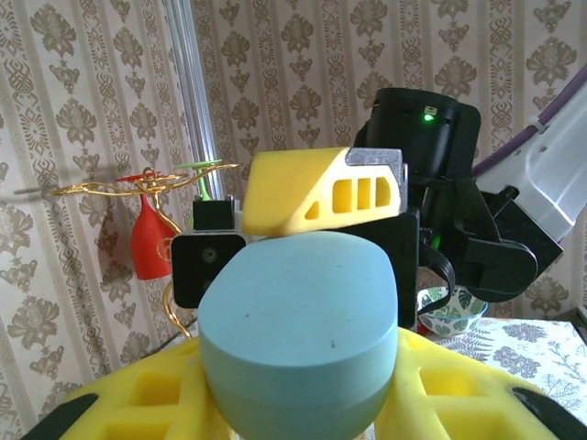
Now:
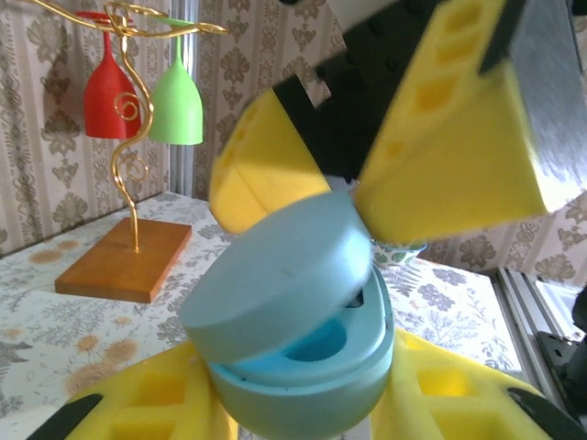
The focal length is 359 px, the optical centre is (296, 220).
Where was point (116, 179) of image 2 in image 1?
[170, 315]
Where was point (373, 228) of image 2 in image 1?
moved
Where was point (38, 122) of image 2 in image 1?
[96, 278]
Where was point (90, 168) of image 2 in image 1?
[146, 303]
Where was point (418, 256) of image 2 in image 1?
[483, 316]
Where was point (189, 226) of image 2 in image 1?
hidden
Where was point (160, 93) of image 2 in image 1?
hidden
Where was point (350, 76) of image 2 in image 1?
hidden
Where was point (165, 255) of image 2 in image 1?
hidden
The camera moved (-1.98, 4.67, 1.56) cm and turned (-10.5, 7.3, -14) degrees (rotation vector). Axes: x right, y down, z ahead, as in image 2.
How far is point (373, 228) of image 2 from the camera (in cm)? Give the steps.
Match in image 1: it moved, so can't triangulate
Estimated depth: about 7.6 cm
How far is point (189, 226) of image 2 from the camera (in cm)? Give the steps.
Match in image 1: hidden, so can't triangulate
Estimated depth: about 64.1 cm
